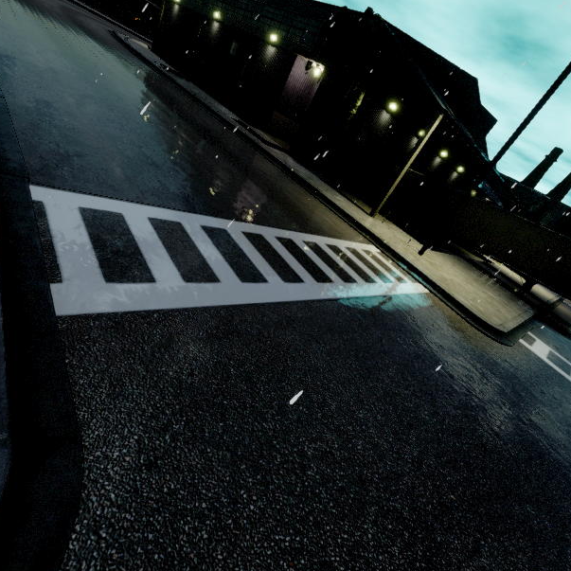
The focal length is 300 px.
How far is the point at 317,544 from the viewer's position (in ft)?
8.44

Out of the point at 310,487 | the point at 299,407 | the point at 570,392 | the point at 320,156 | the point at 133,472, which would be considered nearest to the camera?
the point at 133,472

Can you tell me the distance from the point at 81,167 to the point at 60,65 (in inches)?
353

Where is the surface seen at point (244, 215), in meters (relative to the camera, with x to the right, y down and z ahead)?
(-1.06, -1.84, 7.94)

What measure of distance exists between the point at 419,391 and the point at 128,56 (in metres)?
29.8

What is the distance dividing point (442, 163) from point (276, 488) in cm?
3165

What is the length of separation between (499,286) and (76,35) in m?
30.0

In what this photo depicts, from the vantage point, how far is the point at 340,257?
29.4 feet

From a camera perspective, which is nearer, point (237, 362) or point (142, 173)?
point (237, 362)

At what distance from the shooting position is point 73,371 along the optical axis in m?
2.78

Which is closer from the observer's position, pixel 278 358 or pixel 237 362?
pixel 237 362

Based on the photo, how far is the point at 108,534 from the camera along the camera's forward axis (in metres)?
2.04

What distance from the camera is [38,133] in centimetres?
615

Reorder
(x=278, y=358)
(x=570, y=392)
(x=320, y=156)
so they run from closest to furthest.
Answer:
1. (x=278, y=358)
2. (x=570, y=392)
3. (x=320, y=156)

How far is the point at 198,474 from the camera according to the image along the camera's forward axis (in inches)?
101

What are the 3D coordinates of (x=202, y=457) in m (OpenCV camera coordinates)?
(-0.74, 1.53, 2.70)

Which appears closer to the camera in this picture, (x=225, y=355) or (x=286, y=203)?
(x=225, y=355)

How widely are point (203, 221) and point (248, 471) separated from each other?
5.04 metres

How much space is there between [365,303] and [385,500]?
14.4 ft

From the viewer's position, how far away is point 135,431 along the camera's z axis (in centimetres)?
262

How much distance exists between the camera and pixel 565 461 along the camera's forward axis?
565cm

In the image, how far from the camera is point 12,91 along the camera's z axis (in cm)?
722

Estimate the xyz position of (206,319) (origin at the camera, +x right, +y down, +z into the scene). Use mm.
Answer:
(-1067, 463, 4142)
